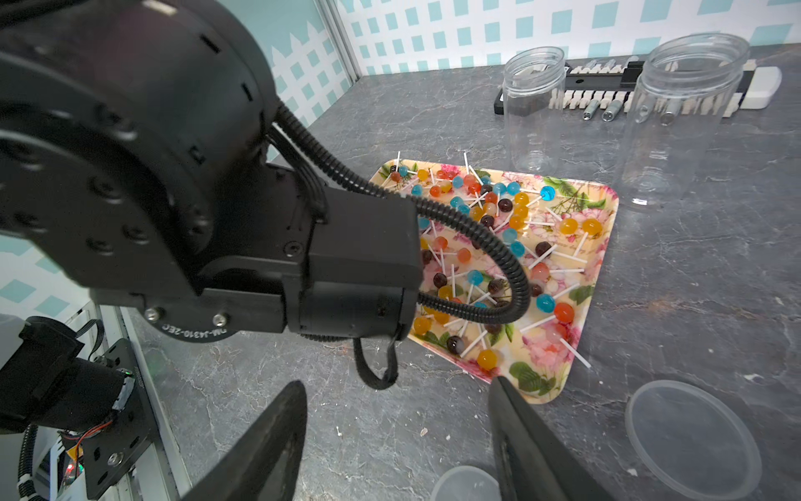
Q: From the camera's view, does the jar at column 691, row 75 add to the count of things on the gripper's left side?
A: No
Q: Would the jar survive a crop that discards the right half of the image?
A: No
